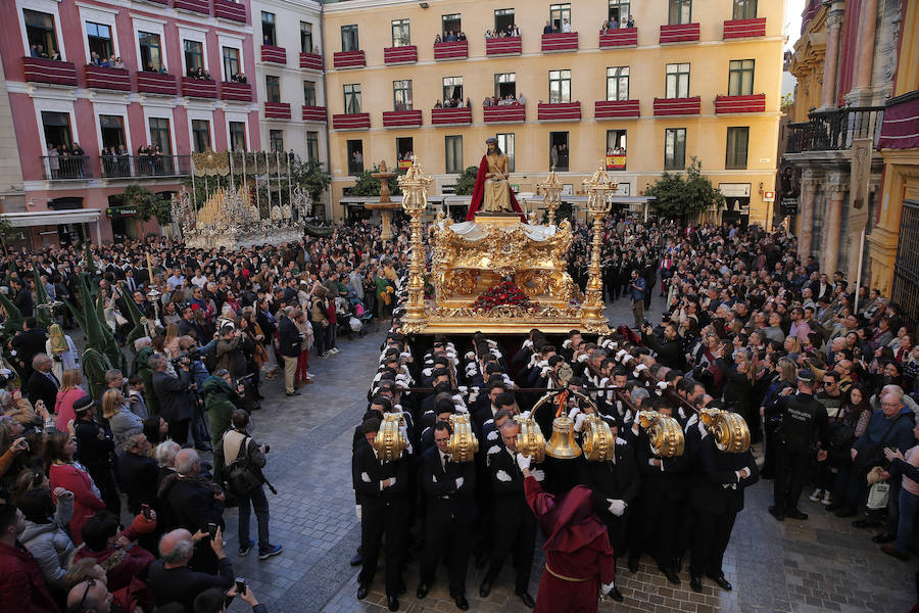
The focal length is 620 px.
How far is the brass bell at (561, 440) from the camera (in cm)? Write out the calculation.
Endpoints: (563, 416), (563, 459)
Physical size ≈ 35.4 cm
Size in the image = 459 - 416 = 43 px
Distance = focal length · physical size / size in the image = 620 · 35.4 / 43 = 510.4 cm
